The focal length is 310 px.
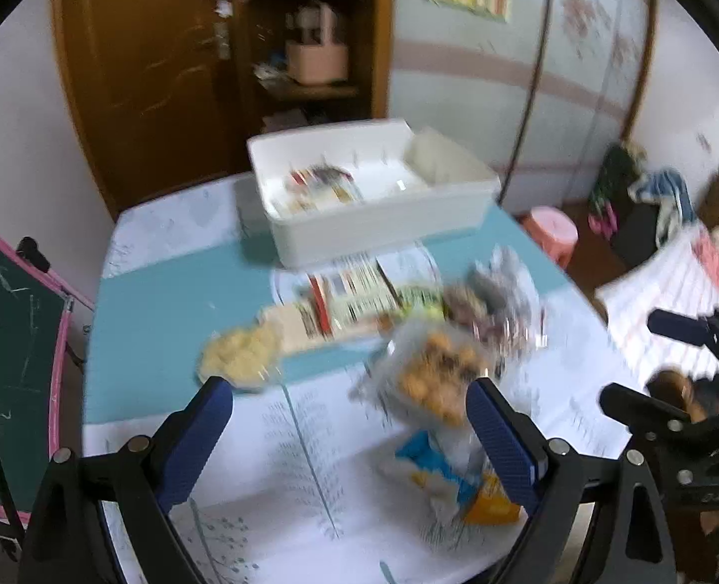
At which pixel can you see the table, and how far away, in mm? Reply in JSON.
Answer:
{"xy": [163, 298], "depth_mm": 333}

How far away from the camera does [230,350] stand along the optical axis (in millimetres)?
255

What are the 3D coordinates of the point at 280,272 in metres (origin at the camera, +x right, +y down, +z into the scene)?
(-0.097, -0.024, 0.368)

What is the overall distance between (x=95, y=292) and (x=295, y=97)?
1181 mm

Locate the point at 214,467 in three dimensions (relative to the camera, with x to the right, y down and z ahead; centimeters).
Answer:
(-12.6, 15.5, 21.8)

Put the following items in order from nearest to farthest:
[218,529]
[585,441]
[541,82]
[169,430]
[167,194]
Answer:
[169,430], [218,529], [585,441], [541,82], [167,194]

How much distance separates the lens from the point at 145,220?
1.442 ft

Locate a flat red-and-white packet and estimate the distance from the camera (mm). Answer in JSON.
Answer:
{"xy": [347, 298], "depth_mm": 308}

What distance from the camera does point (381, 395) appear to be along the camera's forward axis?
274 millimetres

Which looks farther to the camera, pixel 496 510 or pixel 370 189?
pixel 370 189

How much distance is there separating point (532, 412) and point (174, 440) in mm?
312

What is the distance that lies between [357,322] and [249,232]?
0.730 ft

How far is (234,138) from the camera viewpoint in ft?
4.364

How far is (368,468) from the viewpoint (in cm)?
23.0

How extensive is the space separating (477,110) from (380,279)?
110.2 cm

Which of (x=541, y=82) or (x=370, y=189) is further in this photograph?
(x=541, y=82)

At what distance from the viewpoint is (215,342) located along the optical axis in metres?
0.267

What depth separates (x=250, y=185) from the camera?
0.502m

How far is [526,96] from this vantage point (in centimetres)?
102.5
